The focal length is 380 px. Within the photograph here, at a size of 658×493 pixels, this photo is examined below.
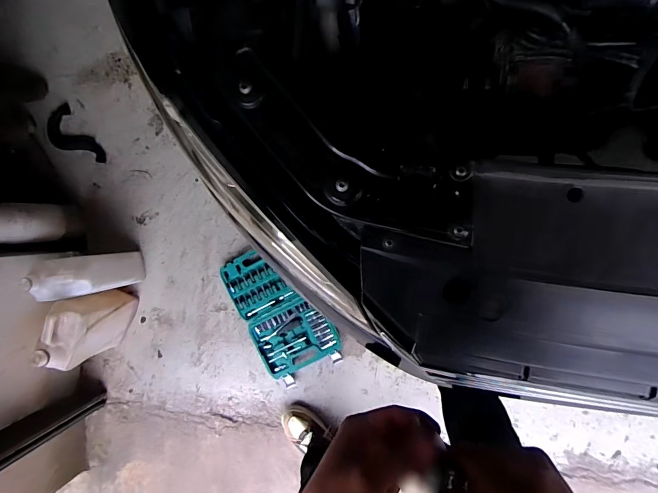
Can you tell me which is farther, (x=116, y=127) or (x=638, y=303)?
(x=116, y=127)

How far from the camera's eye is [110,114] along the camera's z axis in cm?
123.9

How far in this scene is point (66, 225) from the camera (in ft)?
3.767

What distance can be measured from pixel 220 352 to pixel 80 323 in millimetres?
402

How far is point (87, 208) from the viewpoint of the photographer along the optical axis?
1190mm

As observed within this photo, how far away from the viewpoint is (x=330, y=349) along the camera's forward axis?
116.0 cm

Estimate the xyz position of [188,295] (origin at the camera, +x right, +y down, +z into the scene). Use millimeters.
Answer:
(-454, 159, 1226)

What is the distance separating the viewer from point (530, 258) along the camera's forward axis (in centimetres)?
40.0

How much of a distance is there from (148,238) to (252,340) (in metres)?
0.472

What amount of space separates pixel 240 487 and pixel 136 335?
1.951 ft

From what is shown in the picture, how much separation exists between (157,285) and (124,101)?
591 millimetres

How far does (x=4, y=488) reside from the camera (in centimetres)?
95.6

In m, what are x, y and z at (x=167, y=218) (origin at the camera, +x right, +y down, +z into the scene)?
(-0.524, -0.090, 1.227)

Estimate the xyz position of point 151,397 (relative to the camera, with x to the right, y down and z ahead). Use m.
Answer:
(-0.584, 0.498, 1.244)

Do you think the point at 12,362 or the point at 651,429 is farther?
the point at 651,429

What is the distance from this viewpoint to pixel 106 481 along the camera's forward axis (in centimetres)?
129.0

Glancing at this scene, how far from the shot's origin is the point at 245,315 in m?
1.178

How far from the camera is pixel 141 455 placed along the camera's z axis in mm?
1281

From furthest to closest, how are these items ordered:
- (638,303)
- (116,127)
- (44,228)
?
1. (116,127)
2. (44,228)
3. (638,303)

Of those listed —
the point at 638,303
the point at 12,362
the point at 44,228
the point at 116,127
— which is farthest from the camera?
the point at 116,127

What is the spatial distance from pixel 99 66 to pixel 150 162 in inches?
13.67

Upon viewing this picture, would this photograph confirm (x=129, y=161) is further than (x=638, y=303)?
Yes

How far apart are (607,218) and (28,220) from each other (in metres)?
1.275
